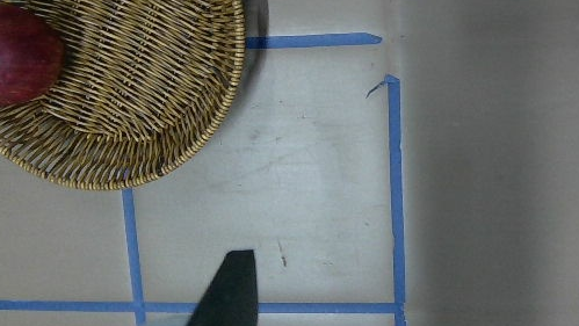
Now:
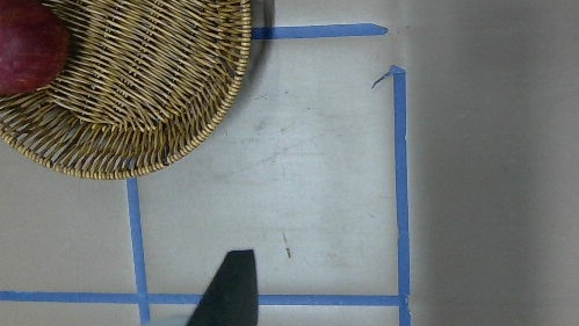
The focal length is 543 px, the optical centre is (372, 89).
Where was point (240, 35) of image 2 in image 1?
[234, 46]
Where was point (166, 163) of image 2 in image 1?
[161, 173]
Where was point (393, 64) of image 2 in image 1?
[388, 73]
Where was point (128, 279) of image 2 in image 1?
[124, 287]
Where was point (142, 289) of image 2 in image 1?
[138, 298]
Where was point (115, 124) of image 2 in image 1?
[110, 134]
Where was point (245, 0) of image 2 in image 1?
[239, 11]
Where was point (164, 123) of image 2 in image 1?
[158, 133]
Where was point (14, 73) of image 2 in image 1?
[7, 85]
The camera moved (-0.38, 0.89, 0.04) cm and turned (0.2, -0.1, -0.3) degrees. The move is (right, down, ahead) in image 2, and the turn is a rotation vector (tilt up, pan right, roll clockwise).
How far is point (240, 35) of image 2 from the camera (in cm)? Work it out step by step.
In image 1: (234, 46)
Lens distortion: small
With the camera's turn undone = (234, 46) rotated by (-0.2, 0.1, 0.3) degrees = (235, 47)
Parallax in y = 47 - 35 = 12 px
Pixels from centre = 47 - 89 = -42 px
Depth = (focal length * move down - pixels from centre * move ahead) / parallax = (543 * 0.89 - (-42) * 0.04) / 12 = (483.27 - (-1.68)) / 12 = 484.95 / 12 = 40.4 cm
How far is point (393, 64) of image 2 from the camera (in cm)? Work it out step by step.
In image 1: (388, 73)
Lens distortion: small
With the camera's turn undone = (388, 73) rotated by (-0.2, 0.1, 0.3) degrees = (389, 75)
Parallax in y = 75 - 64 = 11 px
Pixels from centre = 75 - 89 = -14 px
Depth = (focal length * move down - pixels from centre * move ahead) / parallax = (543 * 0.89 - (-14) * 0.04) / 11 = (483.27 - (-0.56)) / 11 = 483.83 / 11 = 44.0 cm
